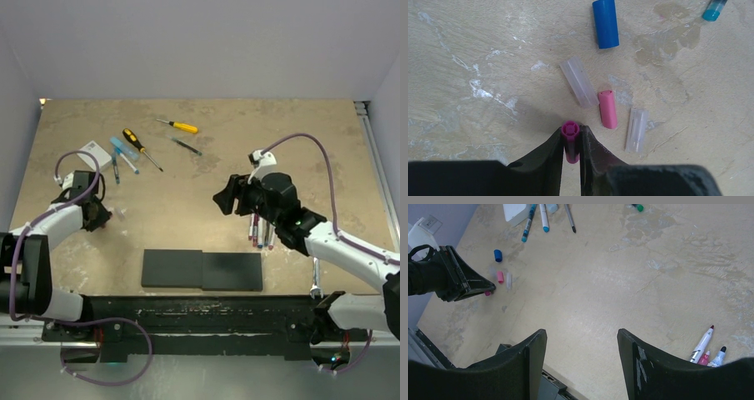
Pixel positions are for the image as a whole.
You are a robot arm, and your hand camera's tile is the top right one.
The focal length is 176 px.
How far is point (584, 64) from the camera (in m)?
0.136
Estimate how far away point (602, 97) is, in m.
0.140
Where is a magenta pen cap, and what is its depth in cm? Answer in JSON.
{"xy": [571, 141], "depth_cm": 12.2}
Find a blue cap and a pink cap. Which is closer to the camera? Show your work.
Blue cap: pixel (605, 23), depth ~ 11.6 cm
Pink cap: pixel (607, 109), depth ~ 14.2 cm
Comparison: 11.6 < 14.2
Closer to the camera: blue cap
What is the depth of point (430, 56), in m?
0.118
